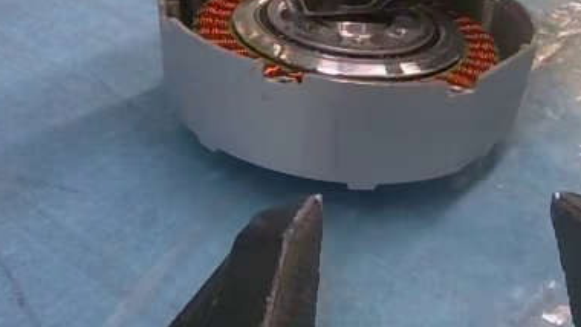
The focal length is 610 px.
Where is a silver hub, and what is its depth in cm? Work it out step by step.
Position in the image: (418, 42)
Opposite edges: (233, 24), (466, 50)
Span in pixels = sqrt((466 - 233)**2 + (50 - 24)**2) = 234 px
True span ~ 5.7 cm
Depth = focal length * true span / span in pixels = 610 * 5.7 / 234 = 14.9 cm
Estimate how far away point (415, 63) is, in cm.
13.8
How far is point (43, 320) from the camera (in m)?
0.105
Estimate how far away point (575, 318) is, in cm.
9.6
